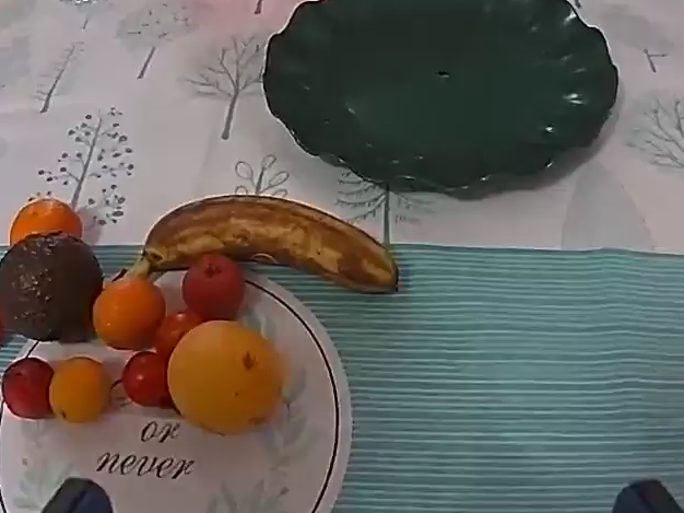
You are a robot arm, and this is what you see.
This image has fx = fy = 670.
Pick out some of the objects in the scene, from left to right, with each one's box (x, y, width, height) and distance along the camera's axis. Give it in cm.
red tomato: [1, 357, 53, 62], 31.7 cm
small orange fruit: [9, 197, 74, 49], 37.0 cm
yellow round fruit: [48, 357, 63, 66], 31.6 cm
small orange fruit: [92, 275, 74, 75], 33.0 cm
red tomato: [121, 351, 48, 56], 32.3 cm
brown spotted banana: [131, 195, 267, 97], 35.1 cm
yellow round fruit: [167, 320, 116, 114], 29.6 cm
red tomato: [182, 254, 63, 66], 34.4 cm

